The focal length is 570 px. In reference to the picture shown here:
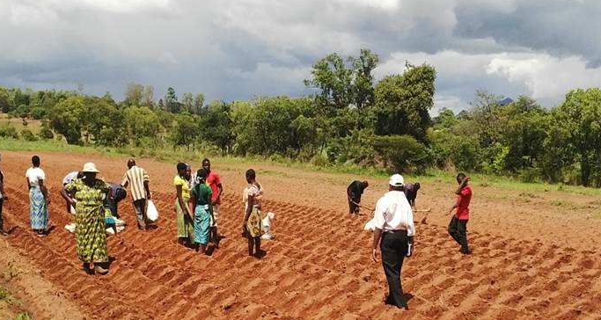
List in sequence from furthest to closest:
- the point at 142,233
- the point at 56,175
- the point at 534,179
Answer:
the point at 534,179 → the point at 56,175 → the point at 142,233

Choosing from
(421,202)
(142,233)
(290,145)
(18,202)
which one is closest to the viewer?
(142,233)

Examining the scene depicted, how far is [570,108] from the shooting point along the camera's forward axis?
2726cm

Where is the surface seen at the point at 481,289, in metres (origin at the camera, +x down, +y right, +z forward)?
(1.58, 2.21, 6.87)

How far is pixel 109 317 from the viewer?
625 cm

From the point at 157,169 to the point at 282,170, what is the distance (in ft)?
22.3

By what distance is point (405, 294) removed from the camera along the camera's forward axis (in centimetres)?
669

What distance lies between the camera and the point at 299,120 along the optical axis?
38.0 meters

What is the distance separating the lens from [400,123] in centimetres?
3196

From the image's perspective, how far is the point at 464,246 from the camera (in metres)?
9.05

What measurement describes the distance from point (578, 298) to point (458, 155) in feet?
89.9

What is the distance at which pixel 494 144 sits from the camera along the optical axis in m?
36.4

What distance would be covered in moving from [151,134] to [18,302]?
43794mm

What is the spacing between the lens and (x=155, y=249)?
9.13 meters

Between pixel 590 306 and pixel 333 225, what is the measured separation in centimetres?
589

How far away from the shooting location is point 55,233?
10308 mm

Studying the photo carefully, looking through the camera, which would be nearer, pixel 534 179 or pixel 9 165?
pixel 9 165

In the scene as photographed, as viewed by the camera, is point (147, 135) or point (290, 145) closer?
point (290, 145)

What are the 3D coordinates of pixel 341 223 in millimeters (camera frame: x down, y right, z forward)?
(1335, 869, 11864)

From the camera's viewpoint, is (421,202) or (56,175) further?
(56,175)

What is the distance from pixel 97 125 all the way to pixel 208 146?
9979 mm

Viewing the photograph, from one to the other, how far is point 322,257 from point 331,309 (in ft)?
7.92

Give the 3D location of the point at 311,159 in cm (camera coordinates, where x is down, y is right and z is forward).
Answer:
(-3, 71, 3477)
